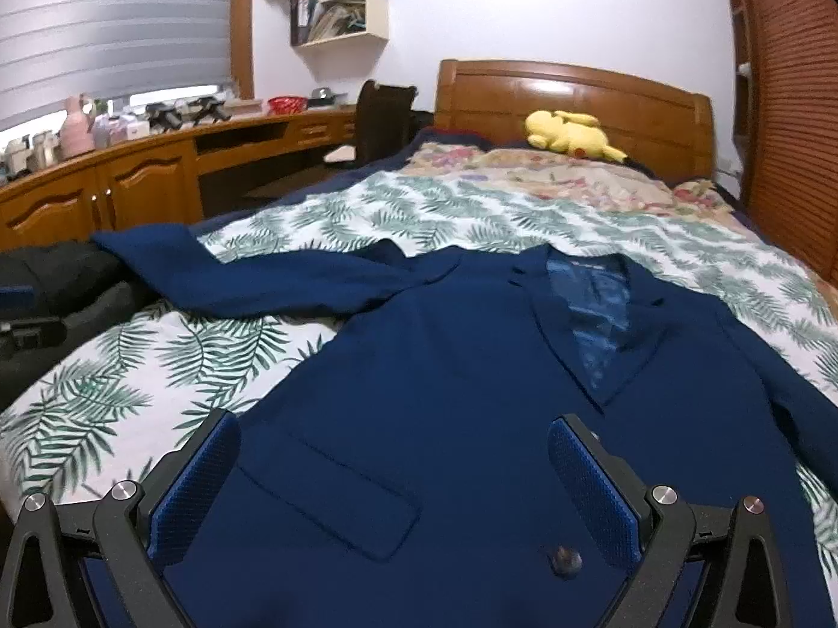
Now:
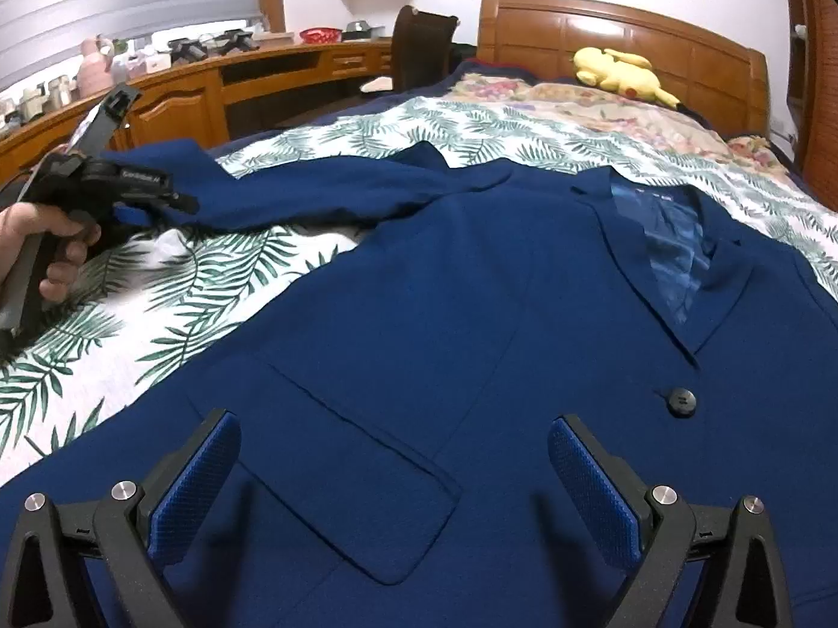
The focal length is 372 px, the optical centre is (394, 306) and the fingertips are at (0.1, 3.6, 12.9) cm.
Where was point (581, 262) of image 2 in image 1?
[512, 340]
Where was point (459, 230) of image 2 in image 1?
[416, 319]
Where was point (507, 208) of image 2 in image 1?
[454, 297]
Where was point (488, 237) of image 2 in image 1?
[438, 326]
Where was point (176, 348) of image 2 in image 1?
[203, 418]
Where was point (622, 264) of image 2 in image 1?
[548, 336]
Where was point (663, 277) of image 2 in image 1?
[585, 343]
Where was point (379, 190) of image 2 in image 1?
[350, 285]
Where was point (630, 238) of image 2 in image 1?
[556, 313]
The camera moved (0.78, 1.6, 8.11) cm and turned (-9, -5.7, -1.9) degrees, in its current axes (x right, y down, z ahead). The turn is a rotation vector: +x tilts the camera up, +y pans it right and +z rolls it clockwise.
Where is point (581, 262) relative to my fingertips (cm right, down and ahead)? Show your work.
Match in image 1: (512, 340)
Lens distortion: too large to triangulate
Depth by eye ≈ 24.6 cm
Right of the camera ≈ 13.7 cm
Down from the camera ≈ -3.3 cm
Offset = (right, down, depth) − fingertips = (13.7, -3.3, 24.6) − (0.1, 3.6, 12.9) = (13.6, -6.9, 11.7) cm
Would the fingertips close on that exact spot? no
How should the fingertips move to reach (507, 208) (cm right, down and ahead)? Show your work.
Match in image 1: (454, 297)
Lens distortion: too large to triangulate
Depth by eye ≈ 29.7 cm
Right of the camera ≈ 9.6 cm
Down from the camera ≈ -8.3 cm
Offset = (right, down, depth) − fingertips = (9.6, -8.3, 29.7) − (0.1, 3.6, 12.9) = (9.5, -11.9, 16.8) cm
Would the fingertips close on that exact spot? no
